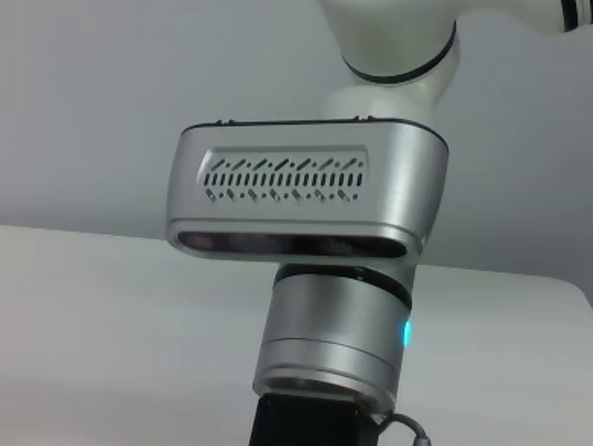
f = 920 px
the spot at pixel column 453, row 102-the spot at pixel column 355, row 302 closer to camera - The spot at pixel column 355, row 302
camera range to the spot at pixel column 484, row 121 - 85.7 centimeters
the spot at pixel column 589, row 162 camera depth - 86.2 centimeters
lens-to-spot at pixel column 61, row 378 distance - 61.1 centimeters
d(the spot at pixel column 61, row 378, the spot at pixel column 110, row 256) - 21.3 centimeters
